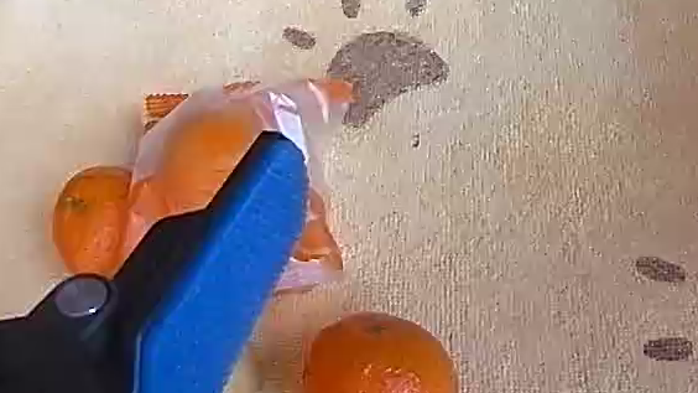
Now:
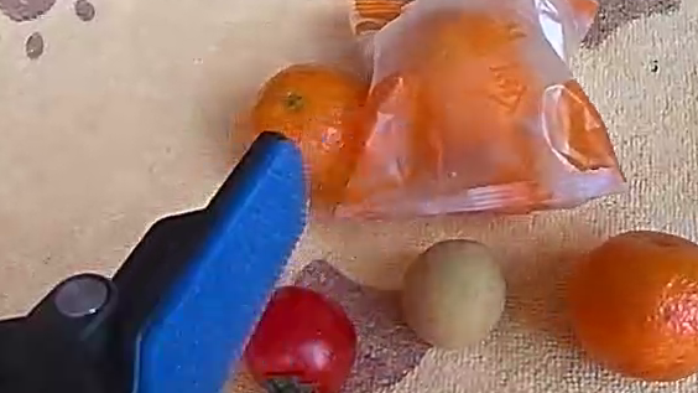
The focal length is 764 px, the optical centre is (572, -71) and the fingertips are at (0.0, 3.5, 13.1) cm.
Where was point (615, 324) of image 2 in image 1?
out of view
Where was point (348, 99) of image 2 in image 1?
[120, 200]
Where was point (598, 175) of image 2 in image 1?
[314, 265]
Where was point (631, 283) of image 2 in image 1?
[339, 366]
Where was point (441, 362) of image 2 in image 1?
out of view
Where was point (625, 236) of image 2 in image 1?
[347, 319]
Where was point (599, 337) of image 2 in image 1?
out of view
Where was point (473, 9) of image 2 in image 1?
[215, 110]
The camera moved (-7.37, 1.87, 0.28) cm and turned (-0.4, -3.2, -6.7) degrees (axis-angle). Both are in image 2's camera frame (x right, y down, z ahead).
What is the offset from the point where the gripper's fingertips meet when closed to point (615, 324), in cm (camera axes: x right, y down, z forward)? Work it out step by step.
Same point in image 1: out of view, so can't triangulate
Depth by eye: about 15.7 cm
Right of the camera: about 1.0 cm
Down from the camera: about 9.0 cm
From the fingertips = (right, down, depth) - fingertips = (1.0, 9.0, 15.7) - (0.0, 3.5, 13.1) = (1.0, 5.5, 2.6) cm
Would the fingertips close on that exact spot? no
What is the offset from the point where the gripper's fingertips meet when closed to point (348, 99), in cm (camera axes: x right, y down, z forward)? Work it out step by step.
Same point in image 1: (120, 200)
Lens distortion: too large to triangulate
Depth by eye: about 19.6 cm
Right of the camera: about -6.1 cm
Down from the camera: about 4.6 cm
From the fingertips = (right, down, depth) - fingertips = (-6.1, 4.6, 19.6) - (0.0, 3.5, 13.1) = (-6.1, 1.1, 6.5) cm
Would the fingertips close on that exact spot? no
